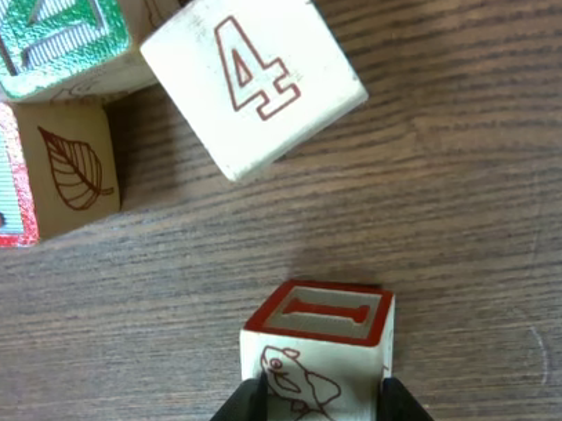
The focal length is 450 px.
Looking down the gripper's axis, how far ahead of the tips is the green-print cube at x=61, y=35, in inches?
Around 0.7in forward.
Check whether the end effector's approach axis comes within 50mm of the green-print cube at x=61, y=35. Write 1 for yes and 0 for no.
0
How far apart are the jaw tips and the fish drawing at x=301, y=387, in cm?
approx 0.5cm
